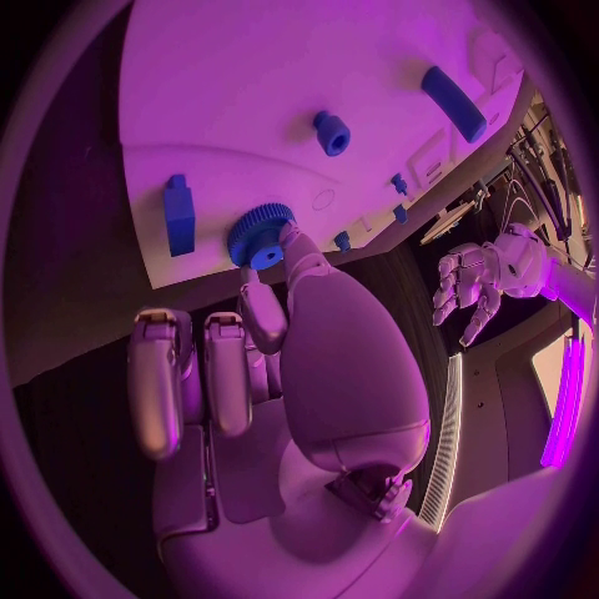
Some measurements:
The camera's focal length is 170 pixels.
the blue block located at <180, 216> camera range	5.5 cm
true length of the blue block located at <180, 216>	3.1 cm
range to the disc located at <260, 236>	11.8 cm
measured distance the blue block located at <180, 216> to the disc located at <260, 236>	6.7 cm
